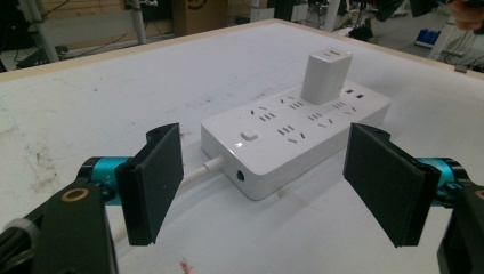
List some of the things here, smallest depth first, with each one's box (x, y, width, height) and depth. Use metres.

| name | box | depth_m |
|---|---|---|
| white power strip | [201, 72, 188, 128] | 0.210 |
| white charger adapter | [301, 48, 52, 57] | 0.248 |

